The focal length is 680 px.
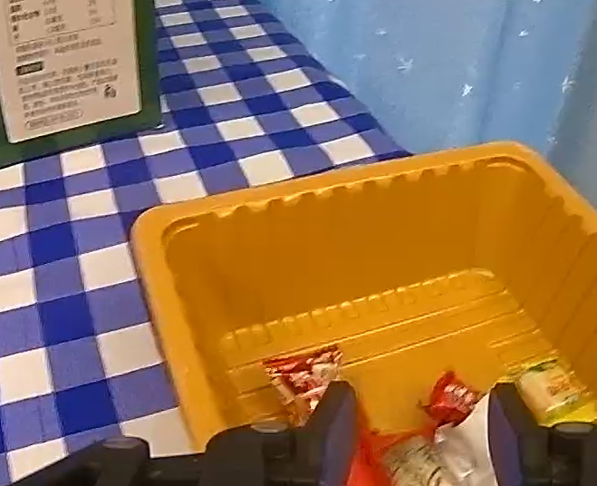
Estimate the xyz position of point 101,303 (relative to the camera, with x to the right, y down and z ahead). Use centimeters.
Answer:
(-10.2, 3.1, 33.9)

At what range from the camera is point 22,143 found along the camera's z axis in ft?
1.37

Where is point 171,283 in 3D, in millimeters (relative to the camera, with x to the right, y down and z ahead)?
(-50, 16, 265)

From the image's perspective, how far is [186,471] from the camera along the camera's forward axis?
0.318ft

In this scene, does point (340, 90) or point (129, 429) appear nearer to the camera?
point (129, 429)

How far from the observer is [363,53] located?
0.80 m

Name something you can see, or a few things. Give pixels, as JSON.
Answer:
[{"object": "clear-wrapped sweet", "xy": [411, 465]}]

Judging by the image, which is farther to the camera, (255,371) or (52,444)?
(255,371)

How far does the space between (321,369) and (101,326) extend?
4.59 inches

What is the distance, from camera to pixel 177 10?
63.0 cm

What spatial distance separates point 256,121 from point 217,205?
0.18 m

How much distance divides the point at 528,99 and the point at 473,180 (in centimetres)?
62.7

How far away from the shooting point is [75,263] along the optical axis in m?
0.36

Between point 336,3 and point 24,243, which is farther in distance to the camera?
point 336,3

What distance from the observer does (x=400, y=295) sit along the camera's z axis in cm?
35.0

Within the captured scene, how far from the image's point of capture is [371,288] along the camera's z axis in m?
0.35

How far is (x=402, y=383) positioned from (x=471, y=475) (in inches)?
2.83

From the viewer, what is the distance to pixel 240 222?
305mm
